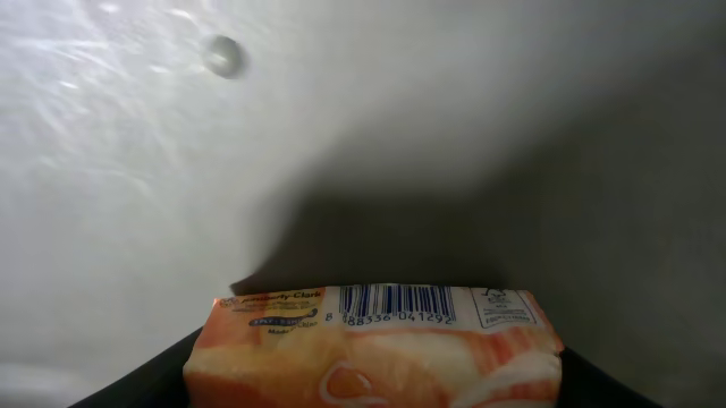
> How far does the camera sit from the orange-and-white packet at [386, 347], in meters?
0.068
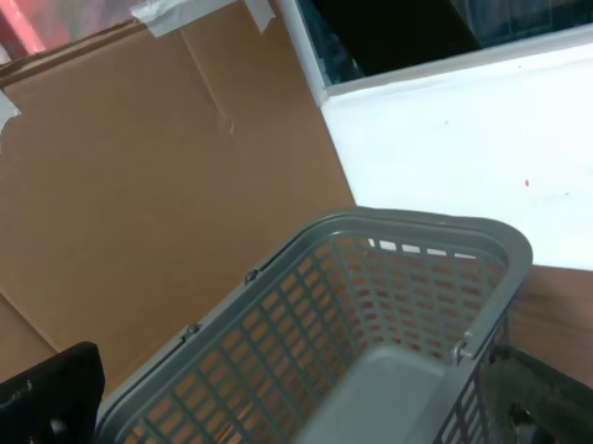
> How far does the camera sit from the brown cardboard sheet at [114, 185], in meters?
0.518
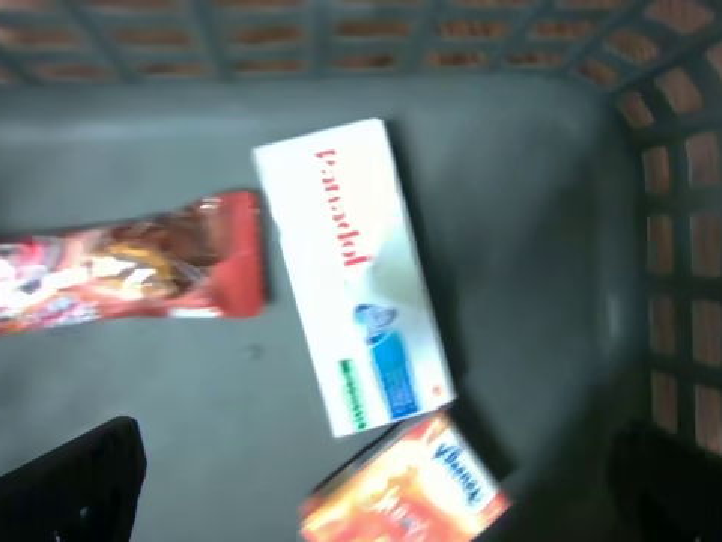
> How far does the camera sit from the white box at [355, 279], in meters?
0.197
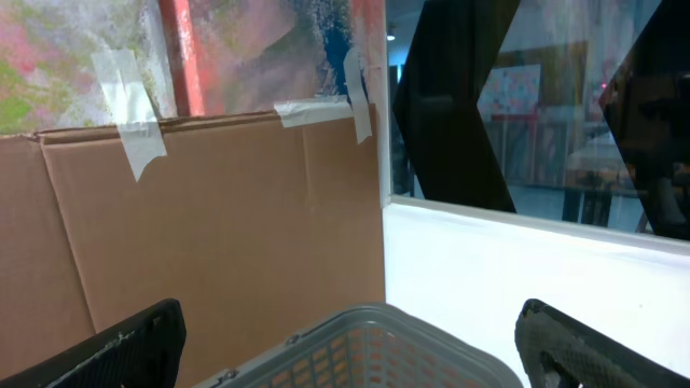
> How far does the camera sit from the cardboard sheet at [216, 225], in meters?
0.547
